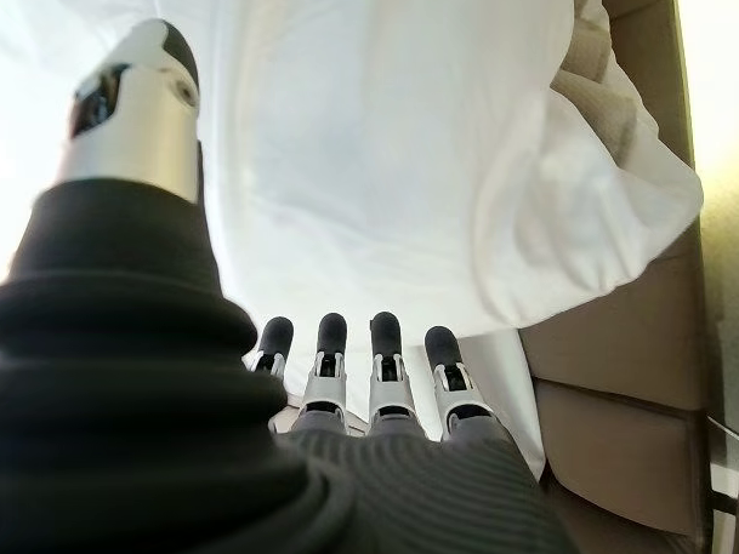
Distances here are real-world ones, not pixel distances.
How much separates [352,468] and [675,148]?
12.80 inches

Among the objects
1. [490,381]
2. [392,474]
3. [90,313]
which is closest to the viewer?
[90,313]

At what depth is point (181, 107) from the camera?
0.217ft

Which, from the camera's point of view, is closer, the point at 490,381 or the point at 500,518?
the point at 500,518

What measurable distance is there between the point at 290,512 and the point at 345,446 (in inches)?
0.89

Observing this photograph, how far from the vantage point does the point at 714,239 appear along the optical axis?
1.441ft

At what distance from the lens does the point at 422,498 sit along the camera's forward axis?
6.4 cm

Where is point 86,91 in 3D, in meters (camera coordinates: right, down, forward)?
(-0.048, -0.032, 0.057)

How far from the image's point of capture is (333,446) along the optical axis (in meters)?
0.074

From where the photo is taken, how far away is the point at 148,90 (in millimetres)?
61

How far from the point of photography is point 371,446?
0.247 feet

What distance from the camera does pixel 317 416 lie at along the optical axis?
0.095 metres

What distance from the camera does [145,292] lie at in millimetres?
49

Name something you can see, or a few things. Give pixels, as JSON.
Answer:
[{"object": "brown padded headboard", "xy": [621, 383]}, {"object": "sheet", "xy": [391, 141]}]

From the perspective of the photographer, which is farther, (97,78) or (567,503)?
(567,503)

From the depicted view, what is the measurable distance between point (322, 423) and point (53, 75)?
1.152 ft

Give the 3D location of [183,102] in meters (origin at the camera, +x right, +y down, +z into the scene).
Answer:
(-0.036, -0.034, 0.067)

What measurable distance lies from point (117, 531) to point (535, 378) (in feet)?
1.702
